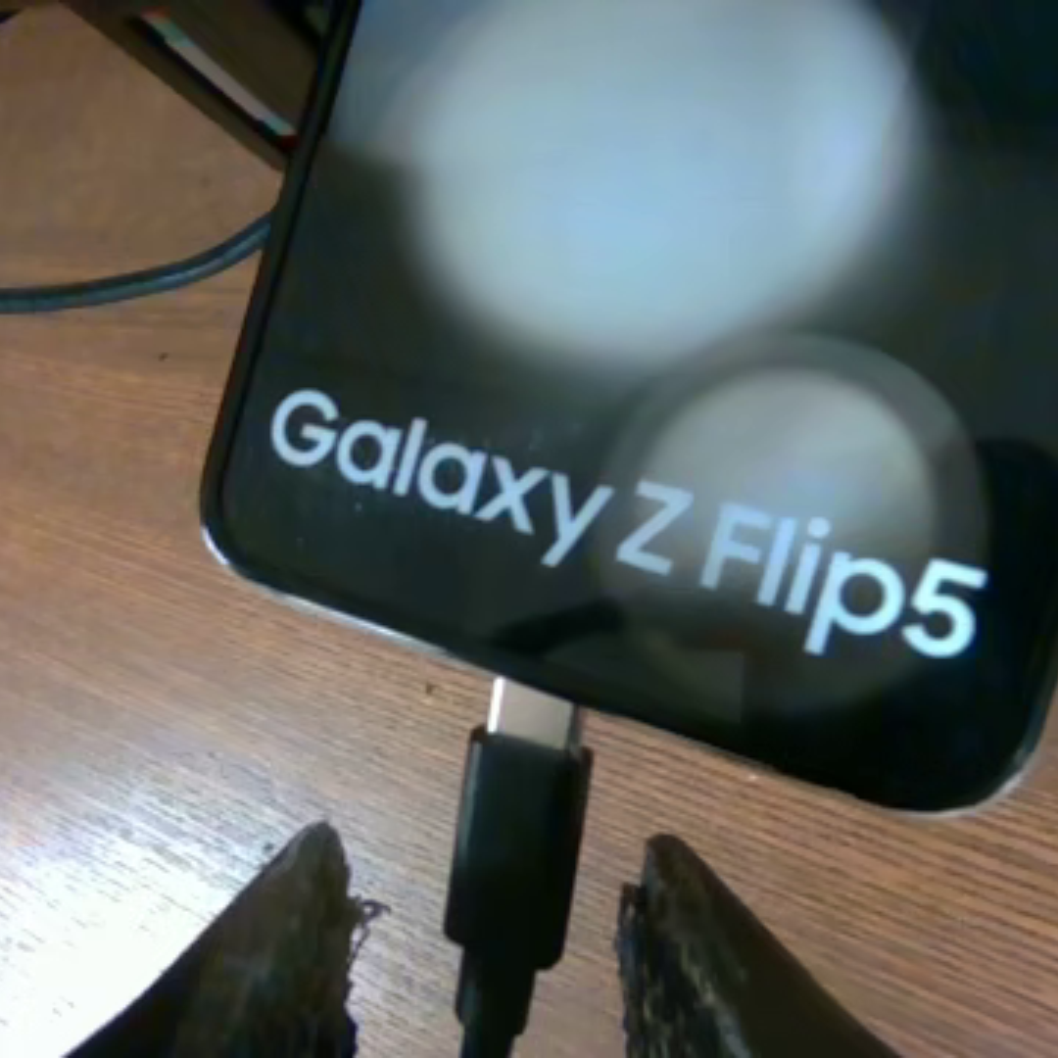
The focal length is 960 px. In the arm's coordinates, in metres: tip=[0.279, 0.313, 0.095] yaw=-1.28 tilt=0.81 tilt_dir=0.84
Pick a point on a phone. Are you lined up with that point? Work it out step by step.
Phone: at (724, 260)
Where the gripper would land, going straight down: (763, 820)
Error right in the image ≈ 0.031 m (as if seen from straight overhead; perspective puts the point's pixel left of the landing spot)
Error up in the image ≈ 0.049 m
Image right, in the arm's axes = (cos(yaw), sin(yaw)) = (cos(-1.28), sin(-1.28)) = (0.287, -0.958)
Image up, in the arm's axes = (-sin(yaw), cos(yaw)) = (0.958, 0.287)
Move = error right × image right + error up × image up = 0.031 × (0.287, -0.958) + 0.049 × (0.958, 0.287) = (0.056, -0.016) m
New position = tip + move = (0.279, 0.313) + (0.056, -0.016) = (0.335, 0.297) m
Distance to move = √(0.056² + (-0.016)²) = 0.058 m
Lined up (within 0.02 m)? 0.058 ≥ 0.02, so no
